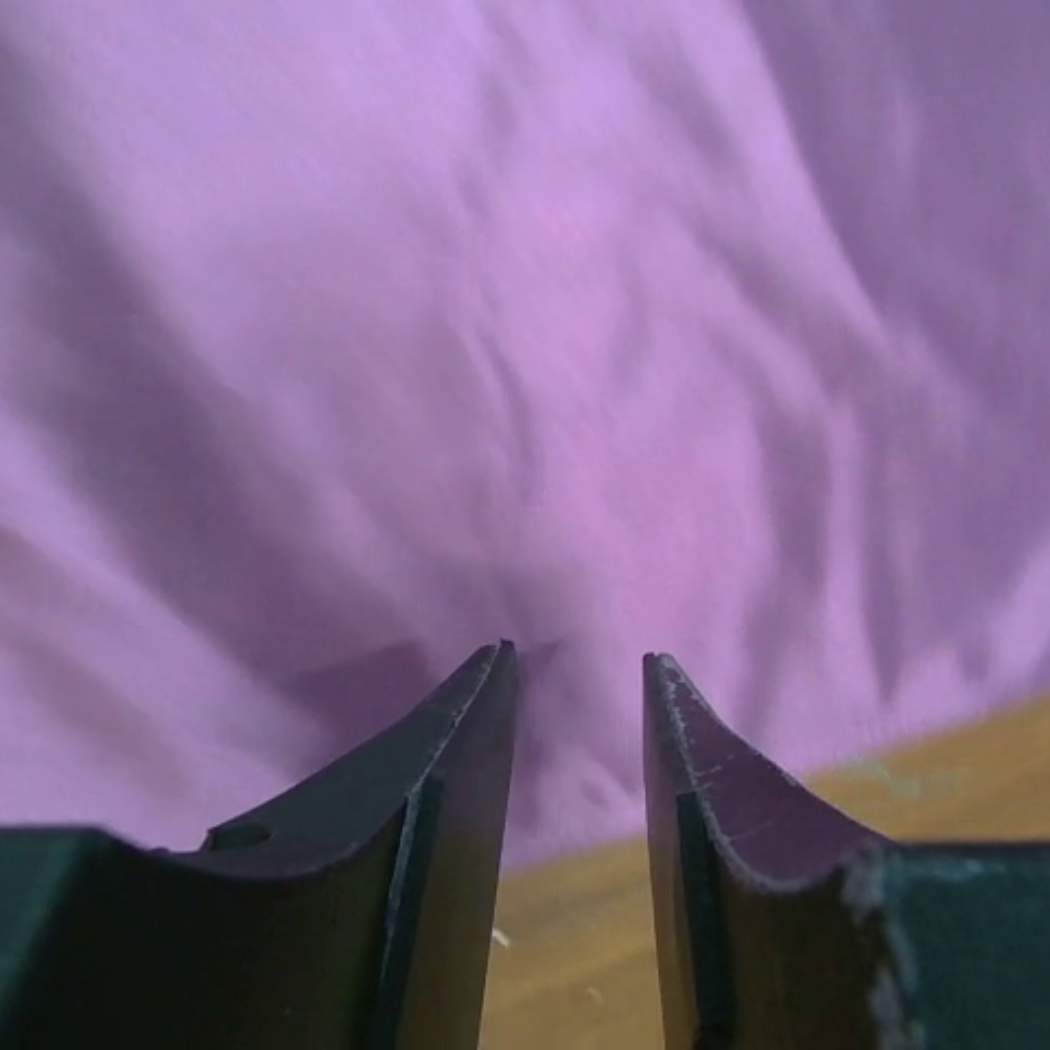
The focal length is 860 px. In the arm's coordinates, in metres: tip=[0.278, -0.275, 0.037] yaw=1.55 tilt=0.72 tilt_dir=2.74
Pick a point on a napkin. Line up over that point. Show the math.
Napkin: pixel (567, 329)
Spot straight below the gripper: (542, 631)
Gap right in the image ≈ 0.005 m
Gap up in the image ≈ 0.060 m
Image right, in the arm's axes = (cos(yaw), sin(yaw)) = (cos(1.55), sin(1.55)) = (0.021, 1.000)
Image up, in the arm's axes = (-sin(yaw), cos(yaw)) = (-1.000, 0.021)
Move = gap right × image right + gap up × image up = 0.005 × (0.021, 1.000) + 0.060 × (-1.000, 0.021) = (-0.060, 0.006) m
New position = tip + move = (0.278, -0.275) + (-0.060, 0.006) = (0.218, -0.269) m
Distance to move = √((-0.060)² + 0.006²) = 0.060 m
Lined up before the move (within 0.02 m)? 0.060 ≥ 0.02, so no
